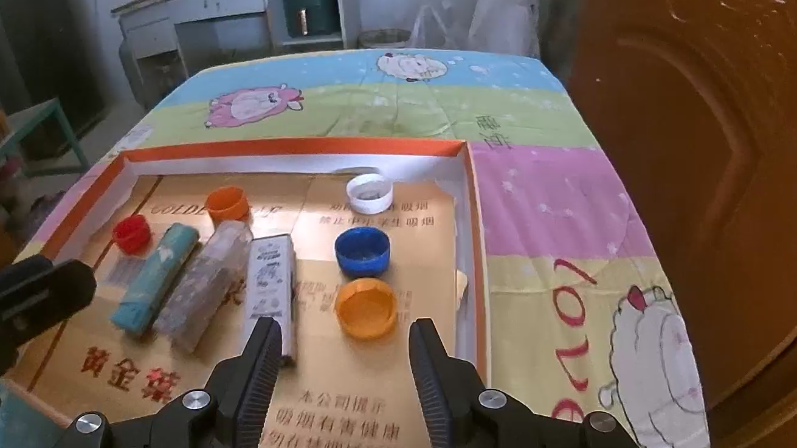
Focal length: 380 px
The orange cap at (366, 301): how wide (cm)? No need to be exact. Number only.
3
Work out how far the blue cap at (360, 251) is from the camera's viewpoint. Measure in cm. No need to be exact. Number only.
21
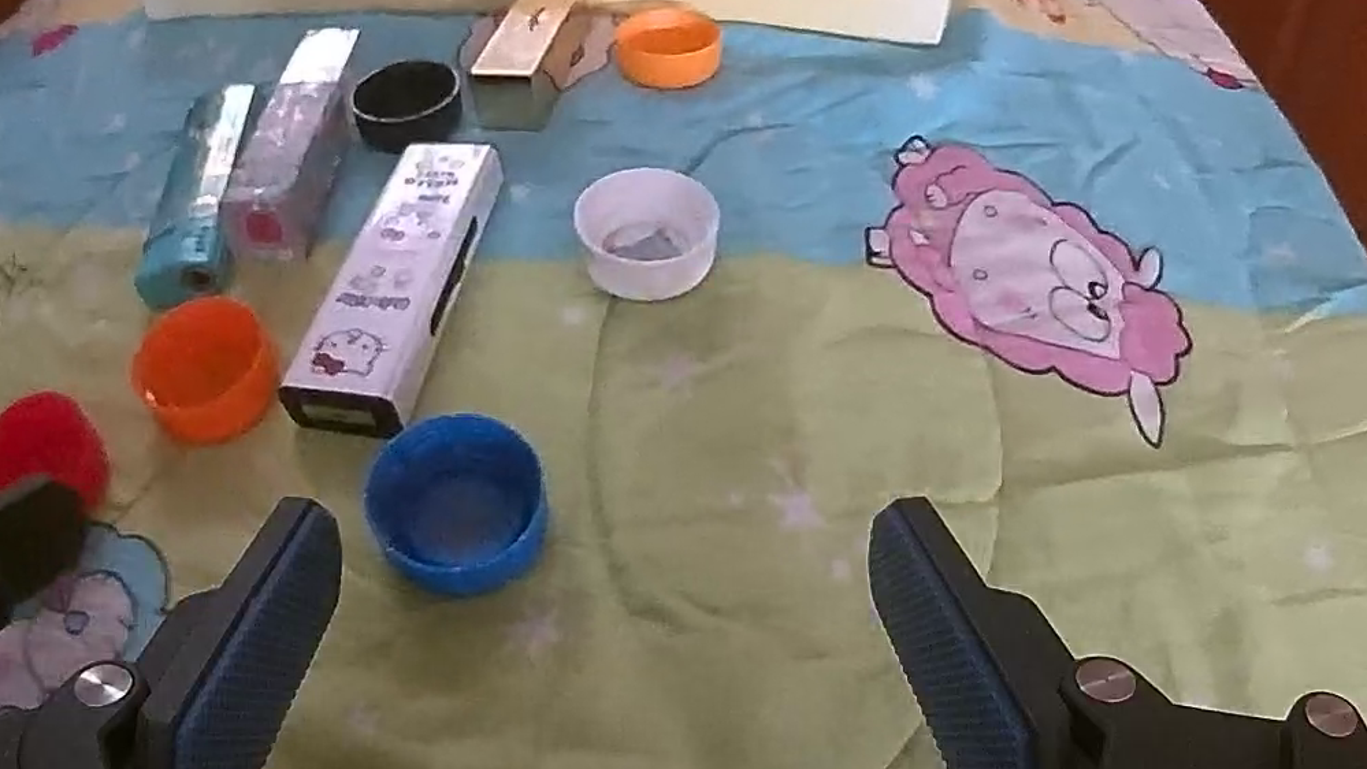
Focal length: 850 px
The blue cap at (456, 505): how wide (cm)? No need to be exact. Number only.
3
Work out how far the blue cap at (456, 505) is from the camera's viewpoint. Measure in cm. No need to be exact. Number only.
14
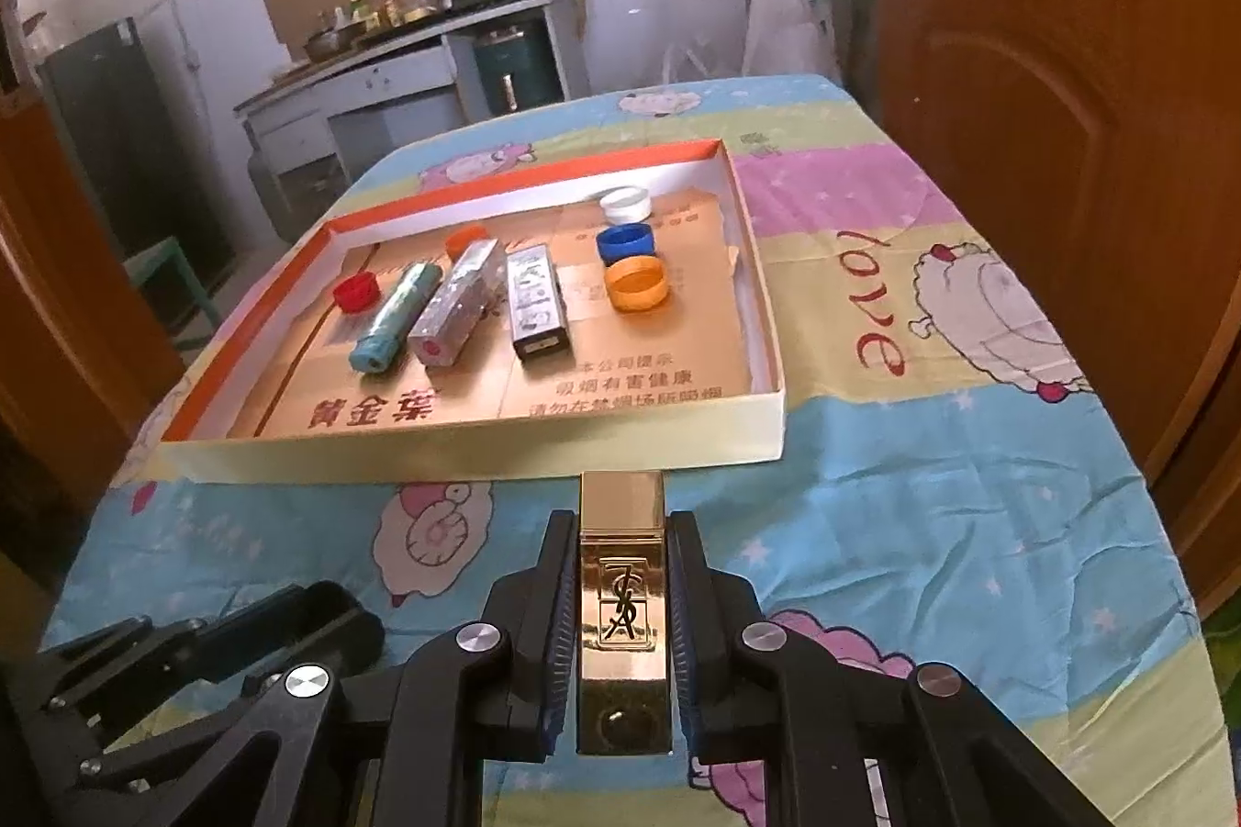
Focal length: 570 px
Work out how far the orange cap at (634, 280) is from the camera's viewpoint. Measure in cm. No need to be exact. Number only.
27
